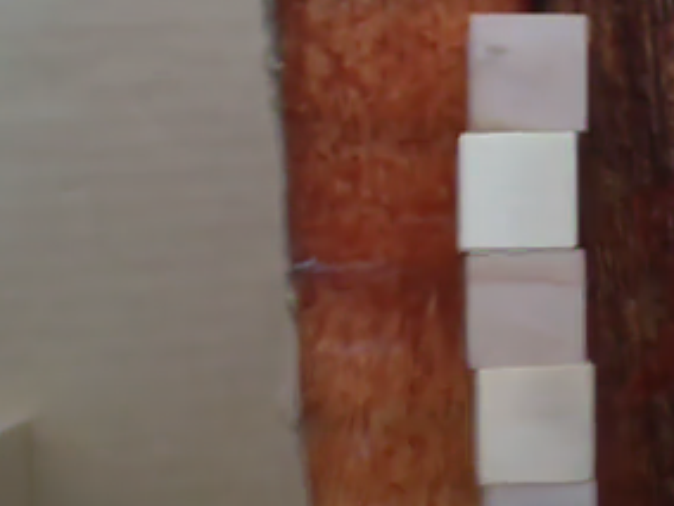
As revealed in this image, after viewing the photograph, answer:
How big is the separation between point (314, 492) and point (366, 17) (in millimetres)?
133

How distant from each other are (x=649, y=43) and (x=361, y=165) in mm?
88

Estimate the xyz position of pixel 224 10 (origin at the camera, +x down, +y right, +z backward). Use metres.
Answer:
(-0.065, -0.030, -0.297)

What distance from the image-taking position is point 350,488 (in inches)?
11.92

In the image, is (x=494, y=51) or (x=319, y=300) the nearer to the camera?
(x=494, y=51)

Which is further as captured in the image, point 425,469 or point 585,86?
point 425,469

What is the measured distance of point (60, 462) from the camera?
302 mm

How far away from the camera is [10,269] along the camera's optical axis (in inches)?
11.84

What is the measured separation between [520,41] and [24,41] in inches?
5.15

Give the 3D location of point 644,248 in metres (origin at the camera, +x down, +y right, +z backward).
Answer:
(-0.001, 0.086, -0.294)

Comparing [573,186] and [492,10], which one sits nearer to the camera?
[573,186]

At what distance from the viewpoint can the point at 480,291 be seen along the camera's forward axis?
0.269 metres

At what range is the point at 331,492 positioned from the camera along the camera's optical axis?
30.3cm

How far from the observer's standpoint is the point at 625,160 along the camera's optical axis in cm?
29.4

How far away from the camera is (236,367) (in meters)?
0.299

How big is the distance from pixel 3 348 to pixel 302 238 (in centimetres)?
8.3

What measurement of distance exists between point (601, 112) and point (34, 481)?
184 mm

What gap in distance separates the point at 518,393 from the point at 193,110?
0.378 ft

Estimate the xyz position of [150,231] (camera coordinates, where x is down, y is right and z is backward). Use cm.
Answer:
(-0.6, -4.9, -29.9)

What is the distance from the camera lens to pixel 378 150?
300 millimetres

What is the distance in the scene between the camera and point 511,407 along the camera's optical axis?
269mm
